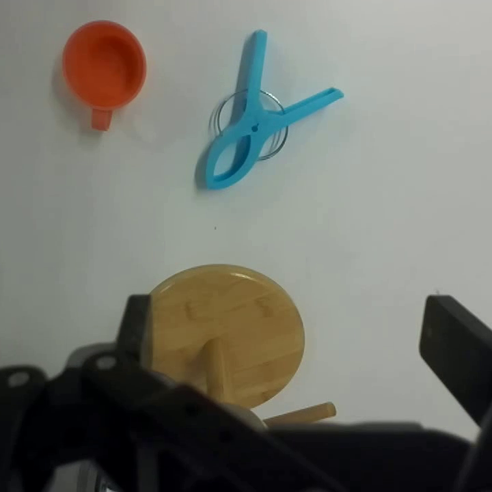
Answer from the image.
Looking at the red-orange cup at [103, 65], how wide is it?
6.0 centimetres
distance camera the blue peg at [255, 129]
38.8 centimetres
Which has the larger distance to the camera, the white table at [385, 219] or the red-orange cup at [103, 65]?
the white table
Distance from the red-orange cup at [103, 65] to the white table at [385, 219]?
26.3 centimetres
